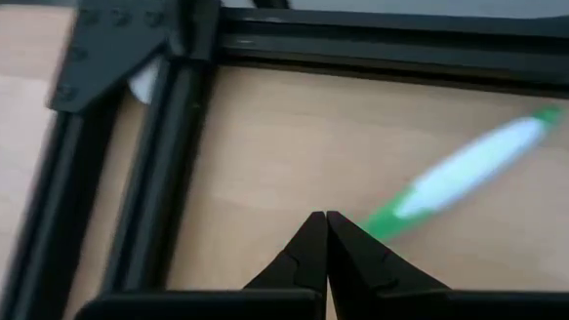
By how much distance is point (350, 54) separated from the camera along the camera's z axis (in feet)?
0.463

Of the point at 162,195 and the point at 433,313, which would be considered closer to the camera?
the point at 433,313

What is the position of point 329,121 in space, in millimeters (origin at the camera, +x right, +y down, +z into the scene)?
(21, -18, 150)

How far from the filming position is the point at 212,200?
0.159m

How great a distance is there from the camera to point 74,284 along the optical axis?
17.3 centimetres

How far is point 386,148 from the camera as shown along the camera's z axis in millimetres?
140

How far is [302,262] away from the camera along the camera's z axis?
6.8 cm

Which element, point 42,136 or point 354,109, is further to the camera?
point 42,136

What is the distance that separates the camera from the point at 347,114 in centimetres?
14.8

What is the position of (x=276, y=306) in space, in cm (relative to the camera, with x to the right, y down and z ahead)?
(-0.1, 1.6, 3.5)

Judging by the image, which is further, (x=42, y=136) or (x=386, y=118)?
(x=42, y=136)

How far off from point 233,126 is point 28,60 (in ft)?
0.507

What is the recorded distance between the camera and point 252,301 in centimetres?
3.5

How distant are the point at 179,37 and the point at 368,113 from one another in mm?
94

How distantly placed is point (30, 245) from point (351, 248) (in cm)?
17.7

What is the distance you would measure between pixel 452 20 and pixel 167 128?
13.6cm

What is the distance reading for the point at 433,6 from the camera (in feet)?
0.467

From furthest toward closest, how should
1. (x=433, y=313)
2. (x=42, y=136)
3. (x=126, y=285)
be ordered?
(x=42, y=136) → (x=126, y=285) → (x=433, y=313)

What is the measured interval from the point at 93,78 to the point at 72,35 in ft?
0.115

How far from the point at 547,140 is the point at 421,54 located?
6.1cm

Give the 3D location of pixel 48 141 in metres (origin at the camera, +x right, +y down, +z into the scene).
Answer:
(-0.129, -0.010, 0.176)

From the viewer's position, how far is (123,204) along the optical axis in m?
0.154

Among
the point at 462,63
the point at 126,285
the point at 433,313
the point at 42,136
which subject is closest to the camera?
the point at 433,313
